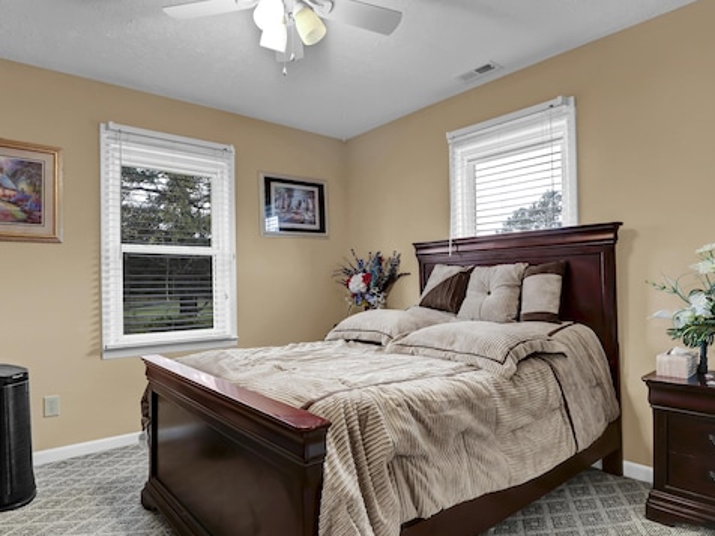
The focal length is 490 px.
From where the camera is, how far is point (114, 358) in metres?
3.44

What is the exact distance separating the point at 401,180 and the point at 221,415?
9.75ft

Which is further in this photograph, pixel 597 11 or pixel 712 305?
pixel 597 11

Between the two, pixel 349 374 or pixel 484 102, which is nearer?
pixel 349 374

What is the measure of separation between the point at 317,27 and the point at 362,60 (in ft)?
3.23

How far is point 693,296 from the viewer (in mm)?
2237

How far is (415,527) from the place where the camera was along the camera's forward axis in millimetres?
1617

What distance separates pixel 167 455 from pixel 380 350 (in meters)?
1.26

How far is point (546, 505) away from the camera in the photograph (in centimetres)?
241

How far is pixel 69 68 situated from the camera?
3.26m

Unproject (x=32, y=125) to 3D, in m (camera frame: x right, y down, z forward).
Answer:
(-2.10, -0.92, 3.20)

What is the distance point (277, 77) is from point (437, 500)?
2.92m

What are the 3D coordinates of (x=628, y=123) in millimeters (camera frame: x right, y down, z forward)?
(1566, -829, 2843)

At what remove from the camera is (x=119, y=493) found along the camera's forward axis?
2672 millimetres

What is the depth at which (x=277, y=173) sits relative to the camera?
14.3ft

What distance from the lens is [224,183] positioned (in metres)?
4.03

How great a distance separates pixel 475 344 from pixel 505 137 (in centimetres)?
182

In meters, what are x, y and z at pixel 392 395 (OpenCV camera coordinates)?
(0.12, 0.45, 1.69)

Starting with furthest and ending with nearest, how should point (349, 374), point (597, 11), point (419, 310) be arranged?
point (419, 310)
point (597, 11)
point (349, 374)

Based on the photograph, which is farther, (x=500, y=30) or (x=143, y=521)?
(x=500, y=30)

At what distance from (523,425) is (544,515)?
61 centimetres

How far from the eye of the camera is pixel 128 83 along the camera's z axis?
350 centimetres

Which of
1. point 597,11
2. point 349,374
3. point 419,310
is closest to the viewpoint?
point 349,374
